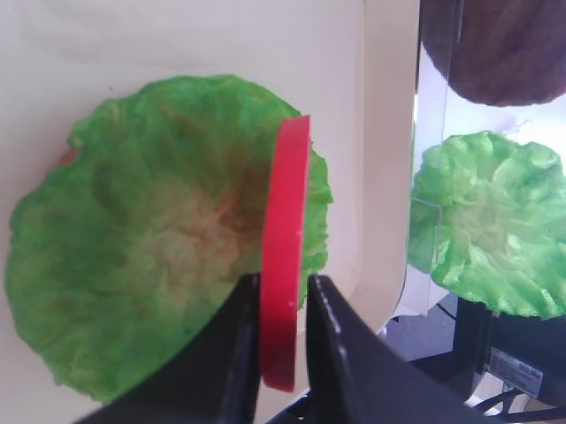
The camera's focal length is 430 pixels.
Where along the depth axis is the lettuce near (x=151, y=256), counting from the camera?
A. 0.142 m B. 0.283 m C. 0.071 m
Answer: A
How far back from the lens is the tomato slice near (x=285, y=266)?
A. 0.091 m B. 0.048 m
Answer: A
